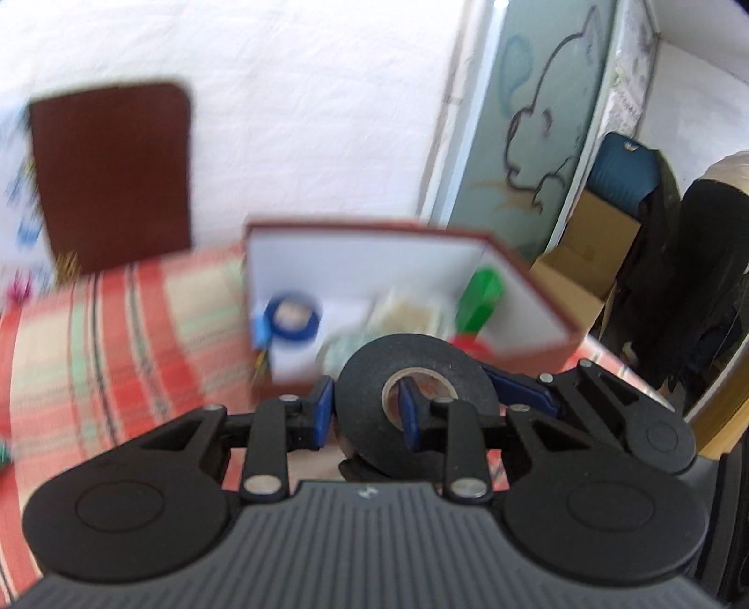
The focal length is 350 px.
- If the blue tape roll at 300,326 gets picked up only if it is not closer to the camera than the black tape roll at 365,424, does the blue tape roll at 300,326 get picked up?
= yes
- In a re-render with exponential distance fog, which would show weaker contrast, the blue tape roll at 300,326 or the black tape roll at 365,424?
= the blue tape roll
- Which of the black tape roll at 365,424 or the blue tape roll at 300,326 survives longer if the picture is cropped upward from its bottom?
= the blue tape roll
